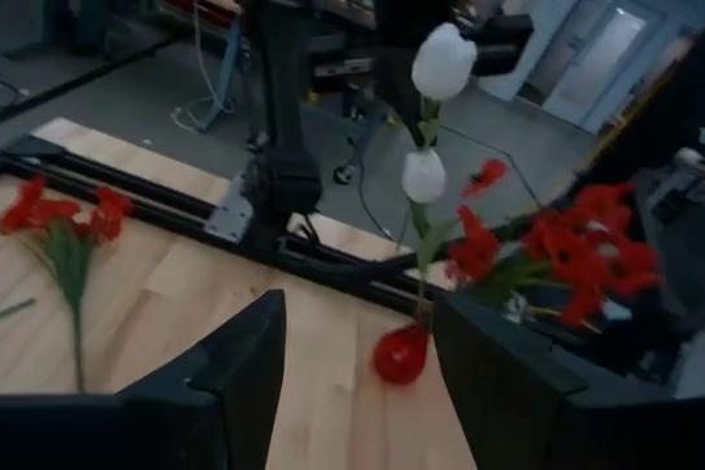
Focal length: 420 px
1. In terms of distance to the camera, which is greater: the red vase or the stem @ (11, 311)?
the red vase
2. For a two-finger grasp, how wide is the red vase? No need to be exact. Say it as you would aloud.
seven centimetres
